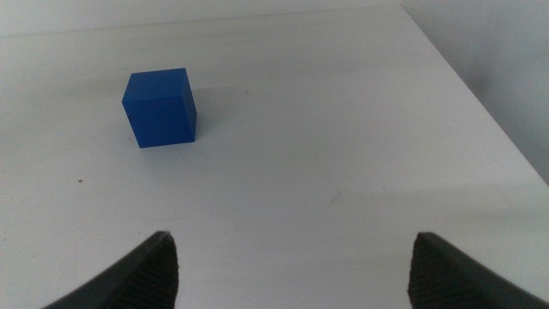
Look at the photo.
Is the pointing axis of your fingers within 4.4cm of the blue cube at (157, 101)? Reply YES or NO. NO.
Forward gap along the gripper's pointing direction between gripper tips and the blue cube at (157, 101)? About 23.1cm.
